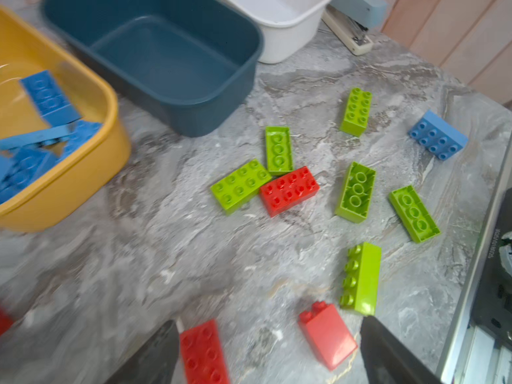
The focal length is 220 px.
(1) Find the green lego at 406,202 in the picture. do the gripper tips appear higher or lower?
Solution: lower
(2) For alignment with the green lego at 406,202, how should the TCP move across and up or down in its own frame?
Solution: 17.5 cm to the right; 3.6 cm down
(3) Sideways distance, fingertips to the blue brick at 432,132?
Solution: 22.8 cm to the right
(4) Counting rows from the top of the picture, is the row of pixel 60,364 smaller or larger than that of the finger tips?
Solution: larger
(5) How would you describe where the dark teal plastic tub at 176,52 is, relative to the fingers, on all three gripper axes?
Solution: 13.6 cm to the left; 12.7 cm up; 33.1 cm forward
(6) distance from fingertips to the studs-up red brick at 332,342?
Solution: 12.6 cm
